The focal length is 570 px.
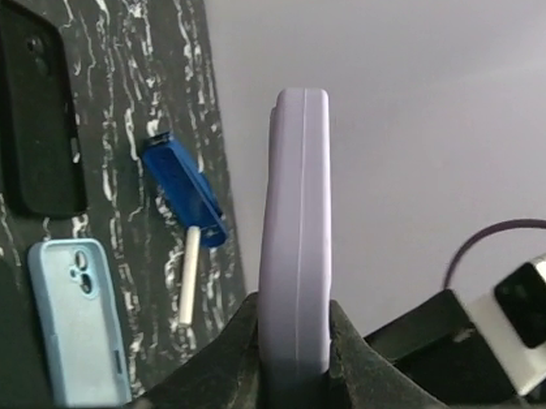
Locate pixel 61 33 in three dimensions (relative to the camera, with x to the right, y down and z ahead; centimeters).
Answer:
(-17.2, -14.0, 47.8)

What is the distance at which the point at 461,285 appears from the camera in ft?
2.527

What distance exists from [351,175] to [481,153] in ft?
0.616

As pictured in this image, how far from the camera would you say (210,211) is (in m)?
0.640

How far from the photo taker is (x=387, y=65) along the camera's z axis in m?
0.841

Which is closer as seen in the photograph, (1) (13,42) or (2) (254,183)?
(1) (13,42)

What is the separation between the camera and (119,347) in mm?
442

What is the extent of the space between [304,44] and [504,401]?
69.0cm

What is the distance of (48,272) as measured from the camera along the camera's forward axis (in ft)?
1.283

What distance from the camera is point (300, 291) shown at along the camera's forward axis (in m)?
0.099

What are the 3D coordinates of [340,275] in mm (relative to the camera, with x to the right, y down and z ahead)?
(100, 105, 819)

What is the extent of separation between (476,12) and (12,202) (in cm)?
70.0

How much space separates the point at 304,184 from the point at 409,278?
717 mm

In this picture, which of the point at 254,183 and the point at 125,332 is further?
the point at 254,183

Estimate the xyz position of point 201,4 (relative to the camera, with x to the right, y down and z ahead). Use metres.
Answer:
(-0.106, -0.298, 0.869)

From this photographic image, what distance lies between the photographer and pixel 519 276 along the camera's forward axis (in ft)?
0.980

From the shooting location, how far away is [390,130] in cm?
82.7

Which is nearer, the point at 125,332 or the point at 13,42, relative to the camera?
the point at 13,42

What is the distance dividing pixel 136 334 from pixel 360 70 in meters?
0.538

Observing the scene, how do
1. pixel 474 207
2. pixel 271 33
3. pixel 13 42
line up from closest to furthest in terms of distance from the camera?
pixel 13 42 < pixel 474 207 < pixel 271 33

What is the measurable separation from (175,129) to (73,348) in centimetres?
33.4

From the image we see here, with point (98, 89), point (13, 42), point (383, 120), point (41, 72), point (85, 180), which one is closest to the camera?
point (13, 42)

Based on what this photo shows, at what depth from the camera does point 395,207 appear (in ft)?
2.662
